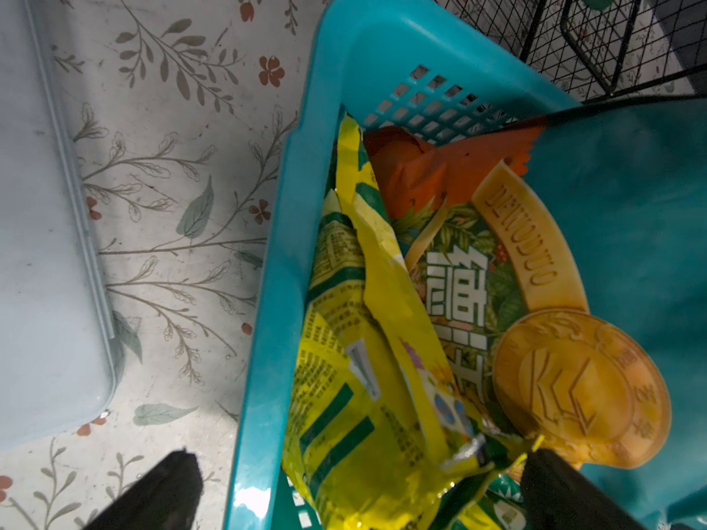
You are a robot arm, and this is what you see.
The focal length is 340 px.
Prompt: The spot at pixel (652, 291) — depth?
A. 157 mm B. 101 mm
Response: B. 101 mm

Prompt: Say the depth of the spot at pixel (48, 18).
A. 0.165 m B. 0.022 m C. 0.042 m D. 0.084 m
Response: A. 0.165 m

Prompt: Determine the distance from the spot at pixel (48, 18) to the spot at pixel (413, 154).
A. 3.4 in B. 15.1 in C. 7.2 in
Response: C. 7.2 in

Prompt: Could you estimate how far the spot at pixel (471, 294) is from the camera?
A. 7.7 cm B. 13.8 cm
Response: B. 13.8 cm

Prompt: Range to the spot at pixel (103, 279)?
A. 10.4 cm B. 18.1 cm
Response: B. 18.1 cm

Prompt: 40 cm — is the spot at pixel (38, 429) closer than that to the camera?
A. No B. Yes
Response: B. Yes

